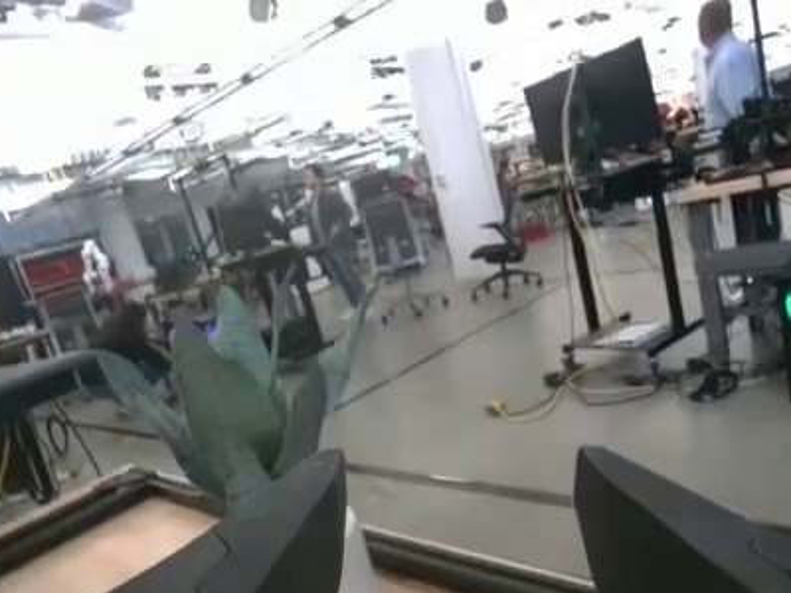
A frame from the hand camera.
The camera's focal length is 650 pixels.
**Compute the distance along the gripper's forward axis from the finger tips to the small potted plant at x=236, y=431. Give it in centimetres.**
23.9 cm forward.

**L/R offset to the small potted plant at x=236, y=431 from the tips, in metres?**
Around 0.105 m to the left.

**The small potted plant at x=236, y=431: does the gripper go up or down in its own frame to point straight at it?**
Move the gripper down.

